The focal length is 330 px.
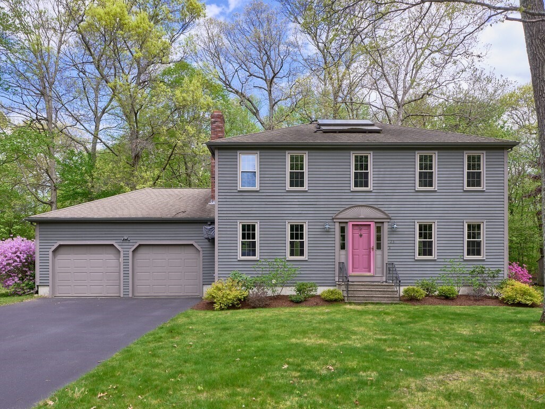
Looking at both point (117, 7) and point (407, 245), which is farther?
point (117, 7)

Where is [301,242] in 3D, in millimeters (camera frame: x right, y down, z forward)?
(1127, 1479, 13056)

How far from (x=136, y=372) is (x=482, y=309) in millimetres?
10275

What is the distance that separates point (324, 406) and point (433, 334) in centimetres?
449

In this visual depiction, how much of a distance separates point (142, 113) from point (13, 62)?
8.33m

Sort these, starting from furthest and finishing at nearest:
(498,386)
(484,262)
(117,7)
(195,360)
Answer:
(117,7) > (484,262) > (195,360) > (498,386)

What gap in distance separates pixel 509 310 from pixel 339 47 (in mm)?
9436

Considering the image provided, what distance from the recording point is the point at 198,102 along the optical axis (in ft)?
70.8

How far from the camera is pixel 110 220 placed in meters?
13.5

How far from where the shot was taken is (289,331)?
786 centimetres

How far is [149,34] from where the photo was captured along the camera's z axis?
21.5 meters

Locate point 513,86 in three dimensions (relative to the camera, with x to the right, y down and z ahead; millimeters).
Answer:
(15644, -7637, 21605)

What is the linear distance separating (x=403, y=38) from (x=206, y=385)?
893 centimetres

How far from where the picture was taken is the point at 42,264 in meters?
13.6

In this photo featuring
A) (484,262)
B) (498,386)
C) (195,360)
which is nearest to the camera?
(498,386)

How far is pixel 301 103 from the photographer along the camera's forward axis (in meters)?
24.4

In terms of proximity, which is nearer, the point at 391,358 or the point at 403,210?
the point at 391,358

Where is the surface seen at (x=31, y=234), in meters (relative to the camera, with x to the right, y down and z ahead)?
(-17.88, 2.25, 24.67)

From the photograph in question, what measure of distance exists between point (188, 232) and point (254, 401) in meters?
9.93

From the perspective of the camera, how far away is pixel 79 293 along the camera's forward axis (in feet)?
44.7

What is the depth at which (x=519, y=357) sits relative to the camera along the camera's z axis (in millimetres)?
6086

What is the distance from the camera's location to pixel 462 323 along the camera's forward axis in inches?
342

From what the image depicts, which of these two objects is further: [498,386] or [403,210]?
[403,210]
